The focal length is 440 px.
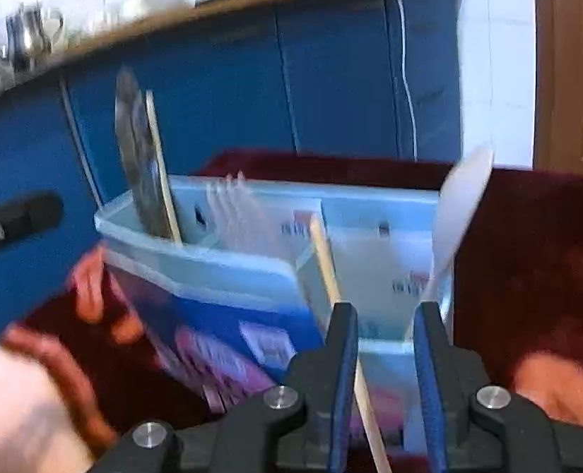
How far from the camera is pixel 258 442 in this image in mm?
69

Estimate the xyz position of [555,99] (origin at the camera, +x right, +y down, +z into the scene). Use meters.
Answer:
(0.816, -0.431, 1.130)

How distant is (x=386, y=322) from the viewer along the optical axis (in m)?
0.225

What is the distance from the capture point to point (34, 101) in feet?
1.966

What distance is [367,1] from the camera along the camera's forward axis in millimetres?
988

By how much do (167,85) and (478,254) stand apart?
646 millimetres

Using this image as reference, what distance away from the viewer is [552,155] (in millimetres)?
1227

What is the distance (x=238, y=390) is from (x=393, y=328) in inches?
3.47

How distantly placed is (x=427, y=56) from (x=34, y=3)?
1183 mm

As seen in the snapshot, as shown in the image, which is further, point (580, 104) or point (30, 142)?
point (580, 104)

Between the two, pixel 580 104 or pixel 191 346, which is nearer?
pixel 191 346

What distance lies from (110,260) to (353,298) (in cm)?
12.5

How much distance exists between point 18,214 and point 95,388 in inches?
5.99

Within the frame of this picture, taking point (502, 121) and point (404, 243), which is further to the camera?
point (502, 121)

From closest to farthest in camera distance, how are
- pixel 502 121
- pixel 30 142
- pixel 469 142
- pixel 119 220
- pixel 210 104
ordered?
pixel 119 220 → pixel 30 142 → pixel 210 104 → pixel 502 121 → pixel 469 142

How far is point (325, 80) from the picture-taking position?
0.993 meters

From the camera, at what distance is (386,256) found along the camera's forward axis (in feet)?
0.676

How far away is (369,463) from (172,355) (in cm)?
11.6

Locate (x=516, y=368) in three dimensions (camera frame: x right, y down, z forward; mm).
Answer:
(125, 79, 216)

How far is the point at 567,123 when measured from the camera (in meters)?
1.136

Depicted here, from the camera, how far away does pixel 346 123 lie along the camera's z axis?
3.562 feet

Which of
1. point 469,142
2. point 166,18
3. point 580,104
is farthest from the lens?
point 469,142

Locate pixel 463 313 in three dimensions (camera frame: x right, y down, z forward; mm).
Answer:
(110, 52, 264)
